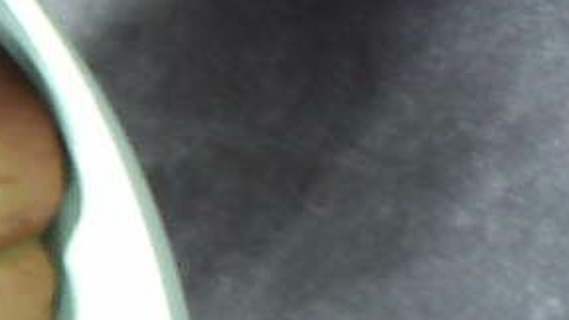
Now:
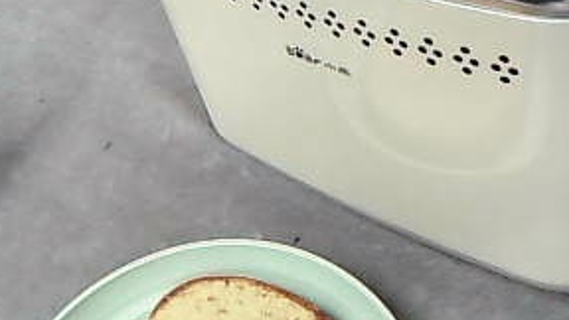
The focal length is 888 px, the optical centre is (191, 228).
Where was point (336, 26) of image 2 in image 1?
out of view
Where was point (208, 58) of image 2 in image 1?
out of view
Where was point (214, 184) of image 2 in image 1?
out of view
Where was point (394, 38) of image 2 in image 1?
out of view
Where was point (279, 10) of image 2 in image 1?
out of view
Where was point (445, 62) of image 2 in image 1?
out of view
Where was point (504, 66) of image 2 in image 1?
out of view
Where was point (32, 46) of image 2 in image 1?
out of view
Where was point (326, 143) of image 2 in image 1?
out of view
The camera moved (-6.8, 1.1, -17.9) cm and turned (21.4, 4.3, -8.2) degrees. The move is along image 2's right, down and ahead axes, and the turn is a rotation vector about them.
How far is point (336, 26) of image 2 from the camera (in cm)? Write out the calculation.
In image 1: out of view, so can't triangulate
Depth: about 33.3 cm
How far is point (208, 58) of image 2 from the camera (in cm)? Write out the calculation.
In image 1: out of view, so can't triangulate
Depth: about 42.7 cm
